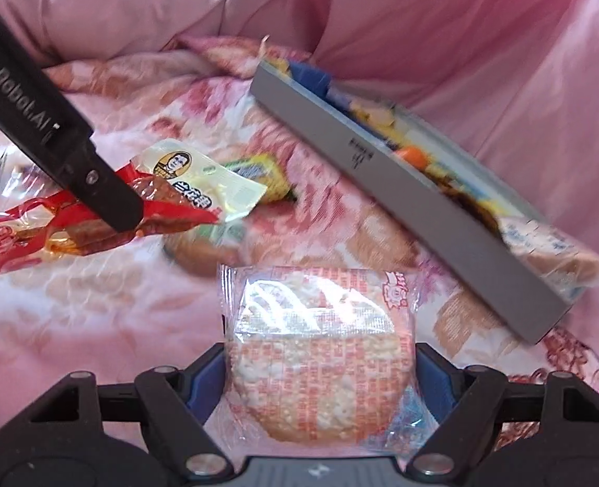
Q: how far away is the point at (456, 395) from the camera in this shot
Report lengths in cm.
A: The distance from the camera to the point at (456, 395) is 8.9 centimeters.
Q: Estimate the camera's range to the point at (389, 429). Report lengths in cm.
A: Looking through the camera, the point at (389, 429) is about 10.9 centimeters away.
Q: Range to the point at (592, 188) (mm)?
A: The point at (592, 188) appears at a camera distance of 358 millimeters.
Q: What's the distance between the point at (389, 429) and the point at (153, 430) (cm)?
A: Going straight from the point at (389, 429) to the point at (153, 430) covers 7.5 centimeters.
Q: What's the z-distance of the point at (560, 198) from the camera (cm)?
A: The camera is separated from the point at (560, 198) by 38.6 centimeters.
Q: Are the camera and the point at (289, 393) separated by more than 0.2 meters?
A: No.
